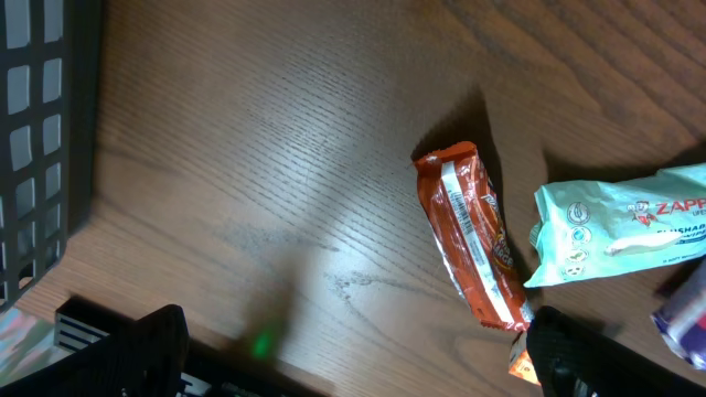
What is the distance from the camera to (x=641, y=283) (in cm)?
27.7

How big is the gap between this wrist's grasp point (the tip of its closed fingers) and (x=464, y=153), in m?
0.156

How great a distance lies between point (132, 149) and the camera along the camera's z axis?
0.937 ft

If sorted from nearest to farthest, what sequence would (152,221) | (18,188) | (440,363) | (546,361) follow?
1. (546,361)
2. (18,188)
3. (152,221)
4. (440,363)

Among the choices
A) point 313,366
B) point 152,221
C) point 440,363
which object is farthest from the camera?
point 313,366

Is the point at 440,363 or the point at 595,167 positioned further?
the point at 440,363

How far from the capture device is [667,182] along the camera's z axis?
0.228m

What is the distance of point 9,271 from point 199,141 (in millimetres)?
148

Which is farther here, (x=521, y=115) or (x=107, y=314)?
(x=107, y=314)

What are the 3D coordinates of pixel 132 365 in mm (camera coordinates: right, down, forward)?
(-48, 36, 76)

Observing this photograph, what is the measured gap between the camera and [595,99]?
8.73 inches

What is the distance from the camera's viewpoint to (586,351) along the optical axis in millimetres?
73

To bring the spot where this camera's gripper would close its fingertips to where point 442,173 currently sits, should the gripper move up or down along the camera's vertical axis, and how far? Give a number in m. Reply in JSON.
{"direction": "up", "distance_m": 0.050}

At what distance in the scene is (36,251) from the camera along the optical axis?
25.5 cm

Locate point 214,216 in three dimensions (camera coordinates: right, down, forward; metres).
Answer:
(-0.120, 0.015, 0.305)

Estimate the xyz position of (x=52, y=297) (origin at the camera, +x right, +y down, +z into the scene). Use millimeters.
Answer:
(-331, 107, 387)

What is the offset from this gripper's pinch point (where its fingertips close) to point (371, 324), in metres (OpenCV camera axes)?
(0.016, 0.085, 0.243)

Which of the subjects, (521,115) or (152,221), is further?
(152,221)

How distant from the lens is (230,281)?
338 mm

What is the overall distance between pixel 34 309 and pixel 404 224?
0.432m

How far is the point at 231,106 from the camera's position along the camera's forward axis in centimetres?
25.8

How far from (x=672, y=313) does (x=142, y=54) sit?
42.3cm

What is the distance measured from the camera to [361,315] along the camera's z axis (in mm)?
334

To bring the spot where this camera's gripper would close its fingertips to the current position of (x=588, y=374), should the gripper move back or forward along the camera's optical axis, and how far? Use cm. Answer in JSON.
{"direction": "back", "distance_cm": 2.3}

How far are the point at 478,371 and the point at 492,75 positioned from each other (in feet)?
0.906

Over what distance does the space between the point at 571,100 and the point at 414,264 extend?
163 millimetres

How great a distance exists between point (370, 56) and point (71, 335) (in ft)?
1.395
